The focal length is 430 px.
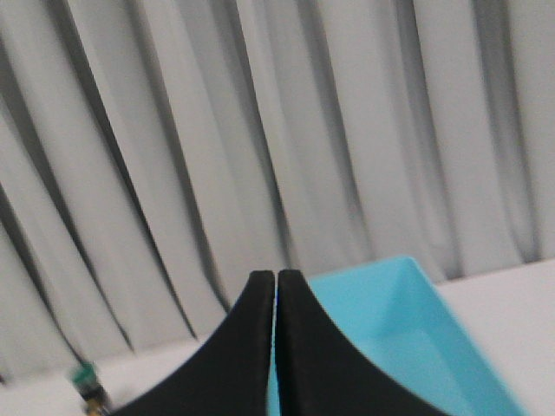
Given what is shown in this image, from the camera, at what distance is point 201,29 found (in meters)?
0.584

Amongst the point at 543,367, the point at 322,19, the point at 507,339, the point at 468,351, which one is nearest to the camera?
the point at 468,351

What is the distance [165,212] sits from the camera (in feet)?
2.160

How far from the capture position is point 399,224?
2.141 feet

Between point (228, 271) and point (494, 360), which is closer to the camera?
point (494, 360)

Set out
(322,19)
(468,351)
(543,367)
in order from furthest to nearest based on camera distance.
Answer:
(322,19), (543,367), (468,351)

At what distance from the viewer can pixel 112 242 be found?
681 millimetres

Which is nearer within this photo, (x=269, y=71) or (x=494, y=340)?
(x=494, y=340)

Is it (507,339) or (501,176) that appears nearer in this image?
(507,339)

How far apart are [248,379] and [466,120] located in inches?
23.99

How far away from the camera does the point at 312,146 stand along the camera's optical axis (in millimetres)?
635

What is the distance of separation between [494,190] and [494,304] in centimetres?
16.3

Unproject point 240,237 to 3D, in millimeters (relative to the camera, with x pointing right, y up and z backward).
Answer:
(-52, -62, -660)

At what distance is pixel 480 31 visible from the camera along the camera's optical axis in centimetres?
57.9

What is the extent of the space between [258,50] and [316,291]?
0.331 metres

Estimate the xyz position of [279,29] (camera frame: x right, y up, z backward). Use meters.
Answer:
(0.007, 0.230, -0.588)

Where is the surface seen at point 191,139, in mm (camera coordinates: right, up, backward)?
(-122, 86, -626)

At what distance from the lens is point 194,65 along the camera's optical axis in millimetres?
587

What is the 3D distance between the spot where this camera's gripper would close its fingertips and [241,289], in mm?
593

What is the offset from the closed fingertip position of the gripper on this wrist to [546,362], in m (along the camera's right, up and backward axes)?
(0.284, -0.142, -0.337)

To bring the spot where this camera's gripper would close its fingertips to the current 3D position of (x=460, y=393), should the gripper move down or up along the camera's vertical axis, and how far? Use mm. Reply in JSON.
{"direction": "down", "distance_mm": 168}

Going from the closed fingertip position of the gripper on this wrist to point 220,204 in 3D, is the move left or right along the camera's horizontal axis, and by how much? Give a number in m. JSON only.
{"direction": "left", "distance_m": 0.085}

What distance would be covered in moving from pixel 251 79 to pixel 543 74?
39.1cm

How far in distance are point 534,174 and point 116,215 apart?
62.4 cm

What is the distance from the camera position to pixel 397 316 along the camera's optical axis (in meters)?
0.568

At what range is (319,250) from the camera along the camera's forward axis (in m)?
0.662

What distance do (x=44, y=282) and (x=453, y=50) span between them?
74.1cm
